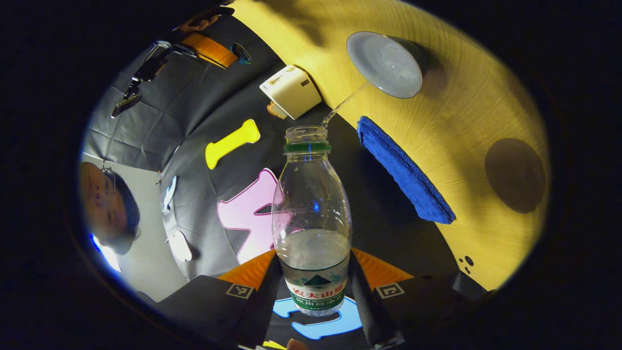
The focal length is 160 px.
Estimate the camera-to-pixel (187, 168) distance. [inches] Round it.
24 in
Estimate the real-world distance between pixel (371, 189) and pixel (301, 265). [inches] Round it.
14 in
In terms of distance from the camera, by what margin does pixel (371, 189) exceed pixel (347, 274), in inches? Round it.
12 in
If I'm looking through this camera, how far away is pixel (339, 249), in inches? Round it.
4 in
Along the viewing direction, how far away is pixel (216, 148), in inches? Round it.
23 in
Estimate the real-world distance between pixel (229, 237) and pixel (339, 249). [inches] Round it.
20 in
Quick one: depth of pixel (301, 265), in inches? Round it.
3 in
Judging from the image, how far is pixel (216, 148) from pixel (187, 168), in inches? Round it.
9 in
